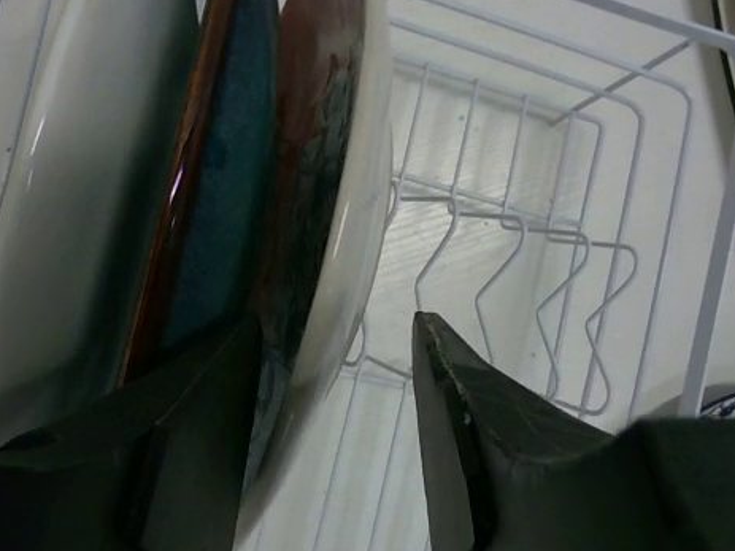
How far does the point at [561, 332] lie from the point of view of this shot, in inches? The camera is 14.6 inches from the point at [561, 332].
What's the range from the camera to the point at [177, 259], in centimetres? About 12.2 centimetres.
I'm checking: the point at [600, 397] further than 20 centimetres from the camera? Yes
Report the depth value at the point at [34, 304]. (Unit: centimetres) Roughly 11.0 centimetres from the viewpoint.
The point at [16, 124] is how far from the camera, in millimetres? About 302 millimetres.
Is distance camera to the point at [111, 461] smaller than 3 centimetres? No
